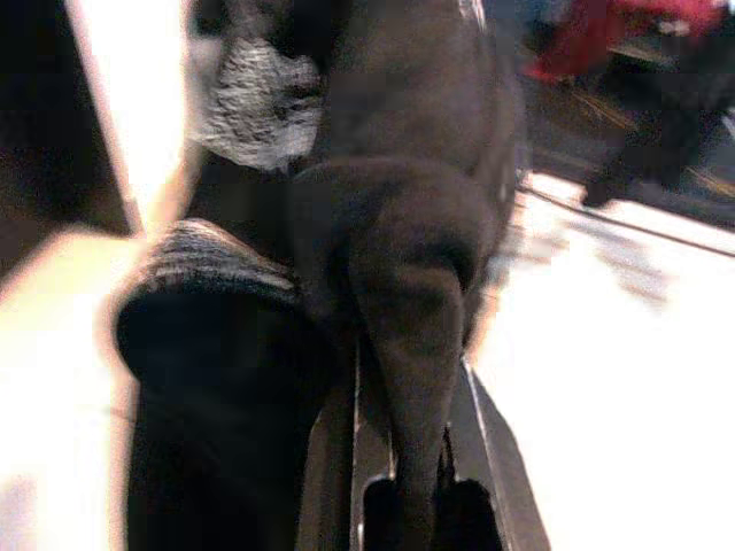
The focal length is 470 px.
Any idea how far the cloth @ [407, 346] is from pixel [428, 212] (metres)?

About 0.023 metres

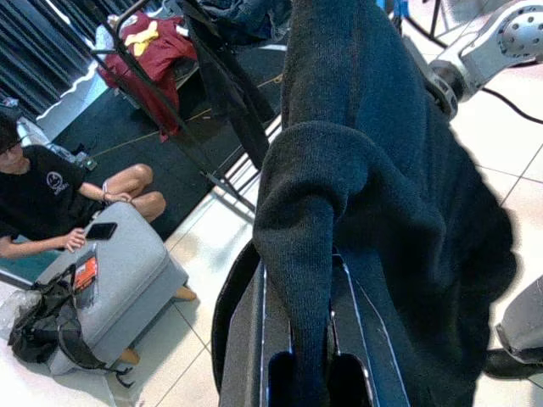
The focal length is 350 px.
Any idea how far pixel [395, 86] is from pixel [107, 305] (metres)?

About 1.153 metres

